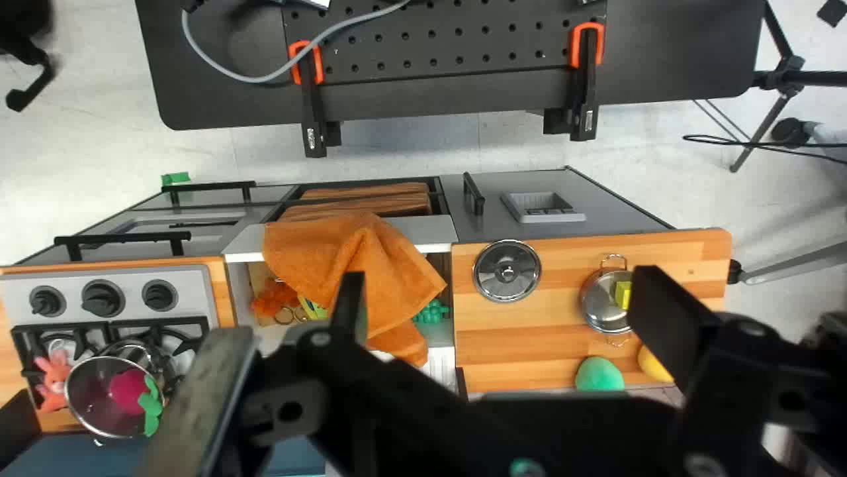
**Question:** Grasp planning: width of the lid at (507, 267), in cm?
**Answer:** My estimate is 10.1cm.

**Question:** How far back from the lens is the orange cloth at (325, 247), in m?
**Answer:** Approximately 0.704m.

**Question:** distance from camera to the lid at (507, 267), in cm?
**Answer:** That's 72.6cm.

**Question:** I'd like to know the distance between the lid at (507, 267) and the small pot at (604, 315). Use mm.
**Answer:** roughly 175mm

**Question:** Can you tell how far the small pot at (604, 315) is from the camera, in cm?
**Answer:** Somewhere near 75.3cm.

